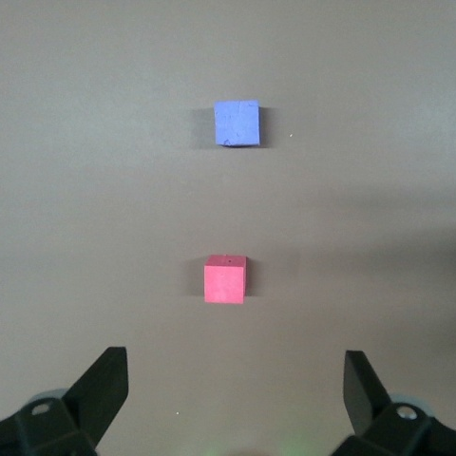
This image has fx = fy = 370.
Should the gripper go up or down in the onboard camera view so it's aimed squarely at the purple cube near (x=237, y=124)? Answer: Up.
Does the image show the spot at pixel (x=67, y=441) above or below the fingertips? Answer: Below.
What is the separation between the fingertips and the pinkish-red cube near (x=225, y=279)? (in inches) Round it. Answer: 16 inches.
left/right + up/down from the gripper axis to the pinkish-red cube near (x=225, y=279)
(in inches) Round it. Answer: Left 2 inches; down 2 inches.
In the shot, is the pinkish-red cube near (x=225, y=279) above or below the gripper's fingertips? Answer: Above.
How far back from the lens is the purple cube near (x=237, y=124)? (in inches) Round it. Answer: 20 inches.
